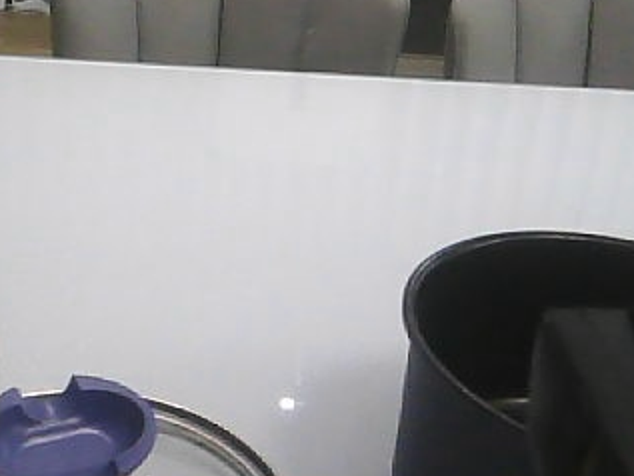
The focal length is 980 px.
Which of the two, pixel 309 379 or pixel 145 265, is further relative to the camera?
pixel 145 265

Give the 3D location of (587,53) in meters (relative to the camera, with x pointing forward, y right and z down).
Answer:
(1.398, 0.384, -0.263)

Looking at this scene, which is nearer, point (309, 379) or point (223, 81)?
point (309, 379)

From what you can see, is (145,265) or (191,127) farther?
(191,127)

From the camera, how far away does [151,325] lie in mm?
501

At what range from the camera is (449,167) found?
2.433ft

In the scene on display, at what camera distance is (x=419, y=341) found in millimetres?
347

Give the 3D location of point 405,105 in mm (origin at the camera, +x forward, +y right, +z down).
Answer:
(862, 78, -117)

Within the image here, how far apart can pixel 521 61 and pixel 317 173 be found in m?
0.74

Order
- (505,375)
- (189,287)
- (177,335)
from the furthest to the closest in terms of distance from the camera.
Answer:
(189,287)
(177,335)
(505,375)

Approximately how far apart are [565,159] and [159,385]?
437 millimetres

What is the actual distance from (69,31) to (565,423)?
1188 millimetres

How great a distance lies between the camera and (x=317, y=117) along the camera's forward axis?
0.81 metres

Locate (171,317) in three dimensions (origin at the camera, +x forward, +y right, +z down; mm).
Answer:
(511, -76, 41)

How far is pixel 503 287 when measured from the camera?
1.444 feet

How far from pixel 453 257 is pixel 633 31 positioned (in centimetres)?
107.9

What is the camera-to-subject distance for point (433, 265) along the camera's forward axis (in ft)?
1.31

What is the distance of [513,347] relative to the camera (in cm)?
45.5

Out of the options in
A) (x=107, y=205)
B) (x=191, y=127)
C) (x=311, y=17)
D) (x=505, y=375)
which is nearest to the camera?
(x=505, y=375)

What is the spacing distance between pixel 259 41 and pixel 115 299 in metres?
0.87

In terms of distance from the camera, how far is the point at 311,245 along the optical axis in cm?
59.9

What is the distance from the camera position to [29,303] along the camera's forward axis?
509 mm

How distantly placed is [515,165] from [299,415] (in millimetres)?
375
